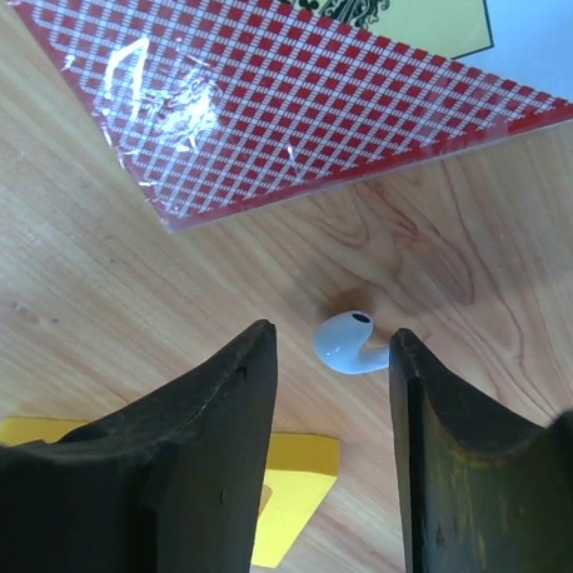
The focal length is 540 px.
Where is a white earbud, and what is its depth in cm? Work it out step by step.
Position in the image: (344, 332)
Opposite edges: (323, 362), (370, 335)
Span in the image = √((370 − 323)² + (362 − 335)²) = 54 px
True span ≈ 1.6 cm
Distance = focal length × true span / span in the image = 540 × 1.6 / 54 = 16.0 cm
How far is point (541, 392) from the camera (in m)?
0.183
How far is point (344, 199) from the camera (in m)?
0.133
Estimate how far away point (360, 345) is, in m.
0.155
